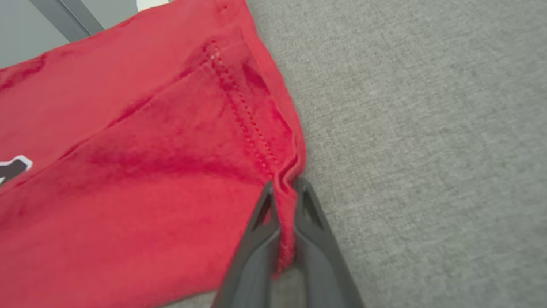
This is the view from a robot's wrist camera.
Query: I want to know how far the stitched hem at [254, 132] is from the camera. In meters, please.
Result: 0.105
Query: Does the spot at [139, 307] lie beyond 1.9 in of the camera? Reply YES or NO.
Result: YES
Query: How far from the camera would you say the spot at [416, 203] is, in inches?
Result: 3.5
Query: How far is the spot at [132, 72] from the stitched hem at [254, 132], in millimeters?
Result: 97
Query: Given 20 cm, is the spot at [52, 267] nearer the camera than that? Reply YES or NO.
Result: YES
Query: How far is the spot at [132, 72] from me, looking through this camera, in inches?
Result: 6.3
